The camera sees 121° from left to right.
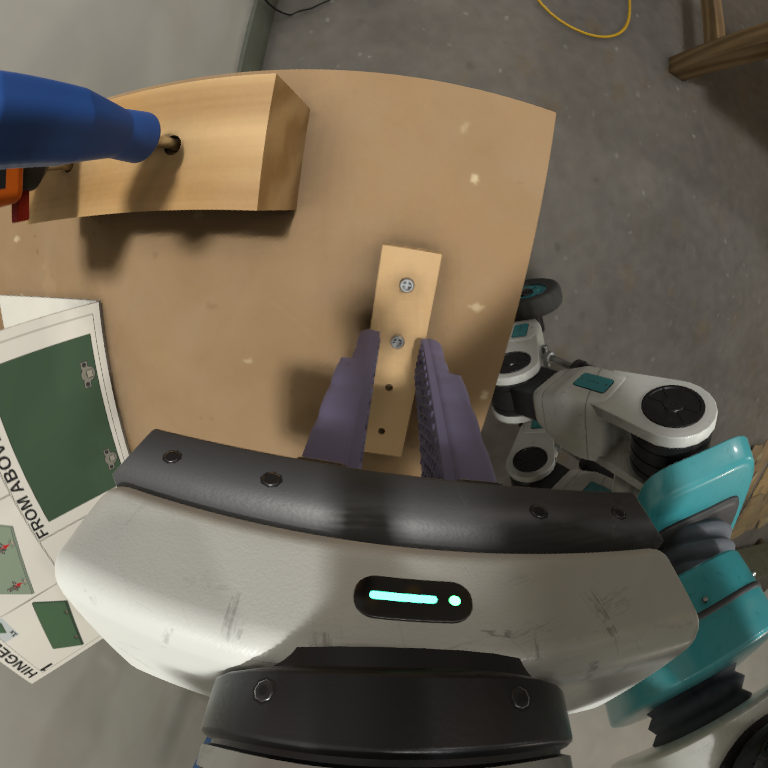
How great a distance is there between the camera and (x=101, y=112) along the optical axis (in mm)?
73

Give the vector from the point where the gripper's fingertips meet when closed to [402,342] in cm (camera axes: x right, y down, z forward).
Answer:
(0.3, -0.8, 1.5)

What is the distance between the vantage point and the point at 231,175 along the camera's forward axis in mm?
143

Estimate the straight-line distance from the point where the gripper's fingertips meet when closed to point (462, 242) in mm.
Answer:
86

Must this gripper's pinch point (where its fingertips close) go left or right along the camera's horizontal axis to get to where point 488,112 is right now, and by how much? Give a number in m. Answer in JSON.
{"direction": "right", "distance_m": 0.058}

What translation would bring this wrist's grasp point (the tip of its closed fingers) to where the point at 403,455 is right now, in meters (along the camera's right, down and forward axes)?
(0.008, 0.076, 0.089)

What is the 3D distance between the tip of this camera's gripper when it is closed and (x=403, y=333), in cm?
2.6

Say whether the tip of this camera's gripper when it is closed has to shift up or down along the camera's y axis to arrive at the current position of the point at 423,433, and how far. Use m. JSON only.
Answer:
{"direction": "down", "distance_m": 0.037}

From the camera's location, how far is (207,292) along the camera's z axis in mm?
240

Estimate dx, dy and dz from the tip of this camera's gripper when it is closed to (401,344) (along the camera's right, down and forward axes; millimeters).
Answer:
(3, -7, 15)

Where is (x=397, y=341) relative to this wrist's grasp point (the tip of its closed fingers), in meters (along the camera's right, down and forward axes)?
(0.000, -0.009, 0.018)

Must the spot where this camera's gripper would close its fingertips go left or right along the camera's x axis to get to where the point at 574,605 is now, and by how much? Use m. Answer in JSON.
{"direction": "right", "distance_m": 0.026}

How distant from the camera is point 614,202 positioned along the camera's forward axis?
2.860 feet

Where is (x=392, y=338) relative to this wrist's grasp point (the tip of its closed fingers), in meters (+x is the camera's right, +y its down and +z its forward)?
(-0.003, -0.011, 0.014)

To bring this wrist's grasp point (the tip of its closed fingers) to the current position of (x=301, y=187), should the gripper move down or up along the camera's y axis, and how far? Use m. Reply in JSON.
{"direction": "up", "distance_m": 0.109}

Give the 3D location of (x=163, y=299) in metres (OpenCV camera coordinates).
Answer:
(-0.172, -0.066, 0.243)

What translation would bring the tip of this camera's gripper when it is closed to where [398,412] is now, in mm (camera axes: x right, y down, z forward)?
(2, 37, 47)
